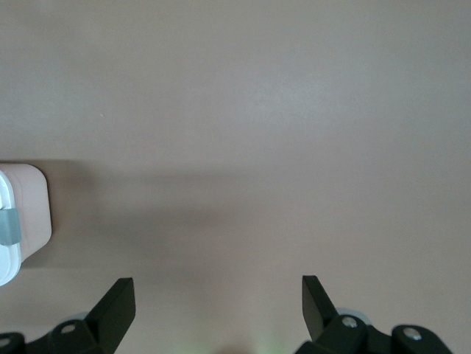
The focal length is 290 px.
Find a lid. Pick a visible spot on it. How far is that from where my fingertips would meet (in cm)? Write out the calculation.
Where the fingertips would meet: at (218, 282), depth ≈ 16.4 cm
Lid: at (10, 254), depth ≈ 50.7 cm
Ahead = object depth - fingertip depth = 50.7 - 16.4 = 34.3 cm
Right of the fingertips ≈ -39.6 cm
Down from the fingertips ≈ 7.6 cm
Total distance = √(ahead² + right² + down²) = √(34.3² + (-39.6)² + 7.6²) = 52.9 cm
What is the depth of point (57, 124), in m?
0.618
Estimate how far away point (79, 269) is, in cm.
67.5
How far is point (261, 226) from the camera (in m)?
0.643
